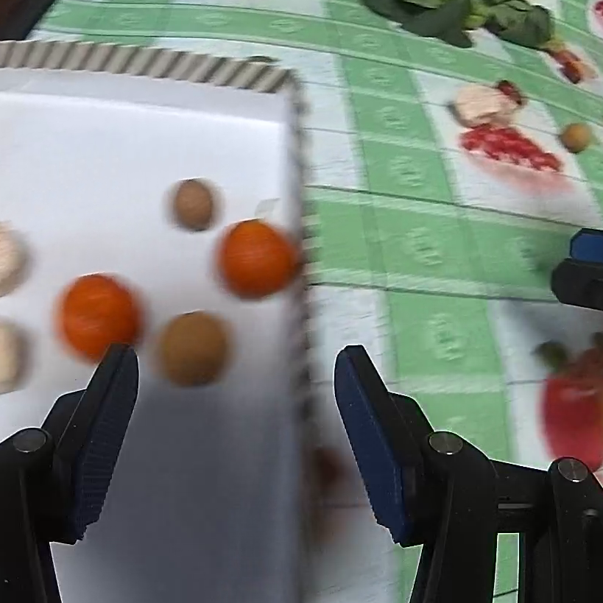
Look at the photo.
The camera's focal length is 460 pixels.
[INFO] viewer distance to the white tray (m): 0.119
[INFO] estimated width of the small brown ball fruit at <193, 343> (m): 0.025
[INFO] depth at the small brown ball fruit at <193, 343> (m): 0.153
[INFO] measured distance the small brown ball fruit at <193, 343> to the white tray at <180, 589> (m): 0.088
